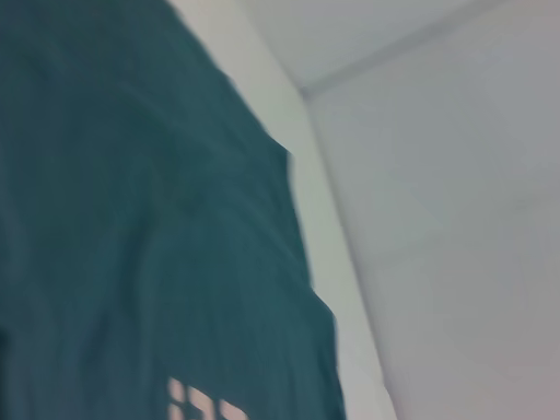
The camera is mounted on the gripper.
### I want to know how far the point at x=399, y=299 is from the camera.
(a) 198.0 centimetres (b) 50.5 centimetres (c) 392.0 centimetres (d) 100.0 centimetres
d

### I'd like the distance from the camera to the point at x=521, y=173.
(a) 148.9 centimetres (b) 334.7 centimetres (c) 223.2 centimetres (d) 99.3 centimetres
d

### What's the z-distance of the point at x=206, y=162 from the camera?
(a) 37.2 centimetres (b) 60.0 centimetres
b

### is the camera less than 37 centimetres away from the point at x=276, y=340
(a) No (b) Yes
a

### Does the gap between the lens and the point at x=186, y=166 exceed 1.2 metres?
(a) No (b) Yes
a

